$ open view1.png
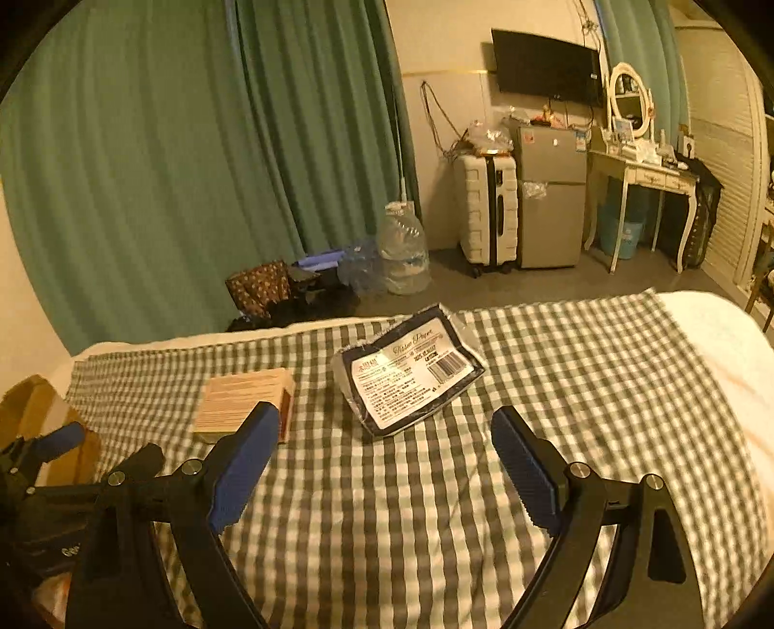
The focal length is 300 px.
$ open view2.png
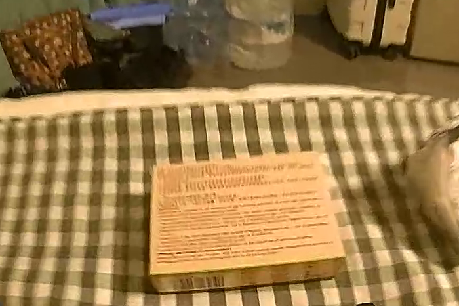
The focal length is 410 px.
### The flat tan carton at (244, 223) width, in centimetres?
The physical width of the flat tan carton at (244, 223) comes out to 10.1 cm.

